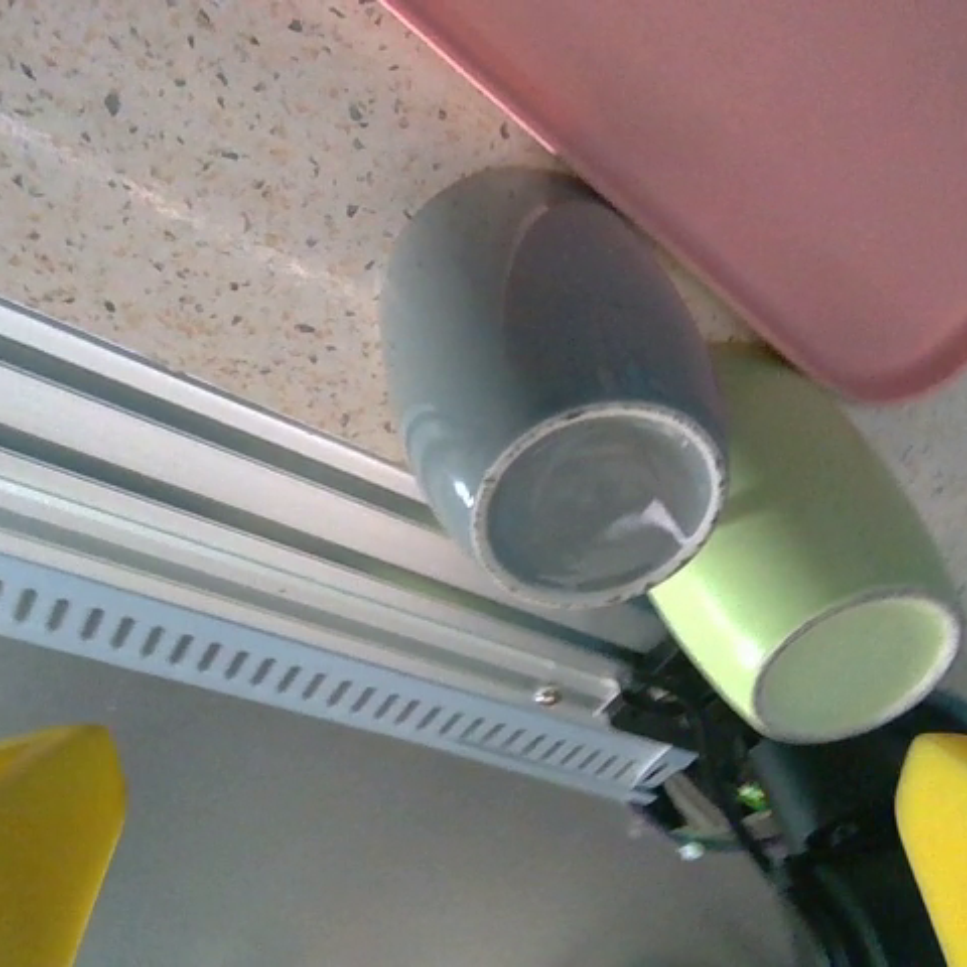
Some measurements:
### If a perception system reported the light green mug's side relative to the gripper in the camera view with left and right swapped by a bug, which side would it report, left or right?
Left.

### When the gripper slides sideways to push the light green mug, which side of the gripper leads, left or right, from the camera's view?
Right.

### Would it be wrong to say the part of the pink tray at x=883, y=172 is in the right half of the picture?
No.

